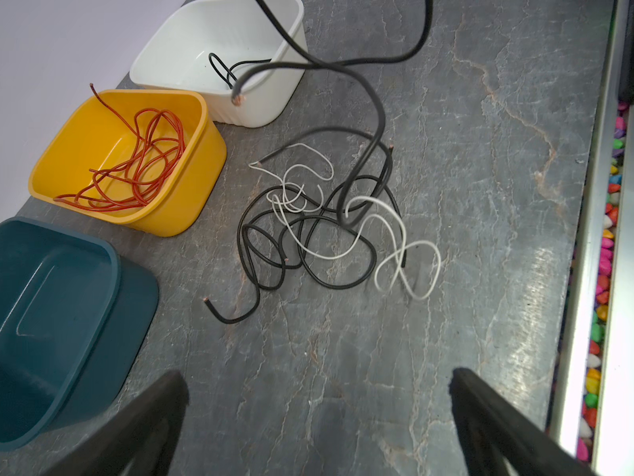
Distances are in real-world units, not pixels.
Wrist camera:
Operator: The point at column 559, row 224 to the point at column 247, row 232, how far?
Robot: Around 284 millimeters.
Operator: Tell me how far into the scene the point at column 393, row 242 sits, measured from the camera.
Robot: Around 248 millimeters.
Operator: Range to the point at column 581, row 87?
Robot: Around 258 millimeters.
